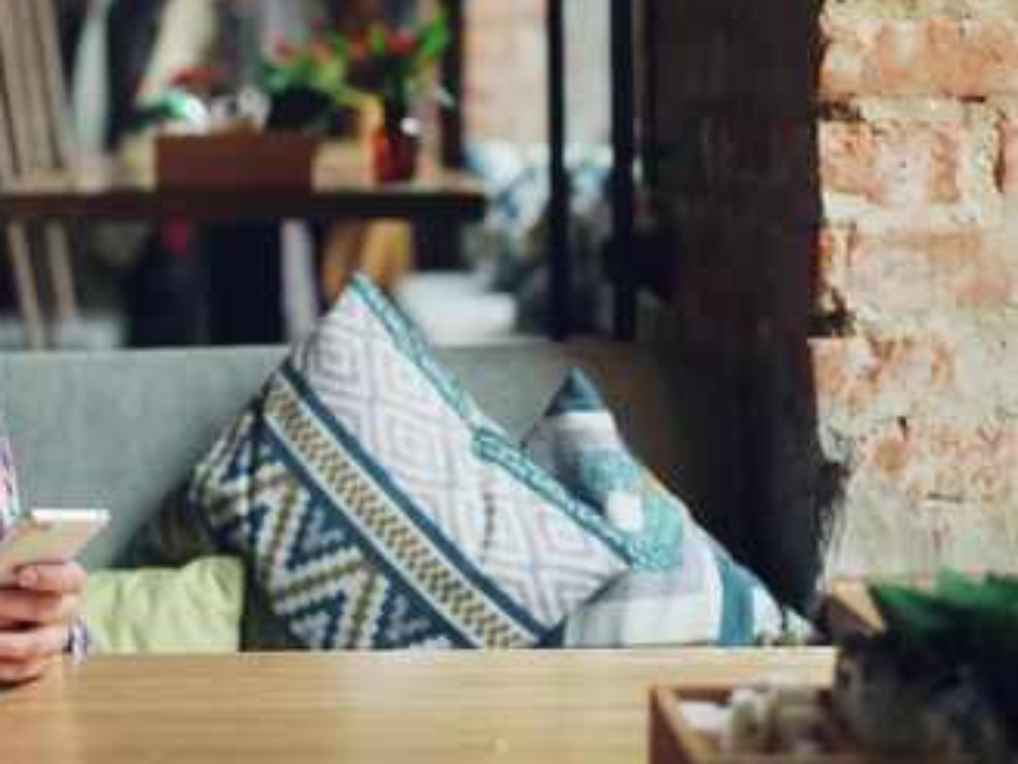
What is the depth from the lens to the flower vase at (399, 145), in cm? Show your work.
Edges: (399, 100), (392, 183)
Physical size across the line of sight ≈ 11.2 cm
Size in the image = √((399 − 392)² + (183 − 100)²) = 83 px
Focal length ≈ 3660 px
Depth = focal length × physical size ÷ size in the image = 3660 × 11.2 ÷ 83 = 493.9 cm
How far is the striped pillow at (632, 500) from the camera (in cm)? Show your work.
Edges: (567, 374), (805, 642)
Physical size across the line of sight ≈ 30.0 cm
Size in the image = √((805 − 567)² + (642 − 374)²) = 358 px
Depth = focal length × physical size ÷ size in the image = 3660 × 30.0 ÷ 358 = 306.7 cm
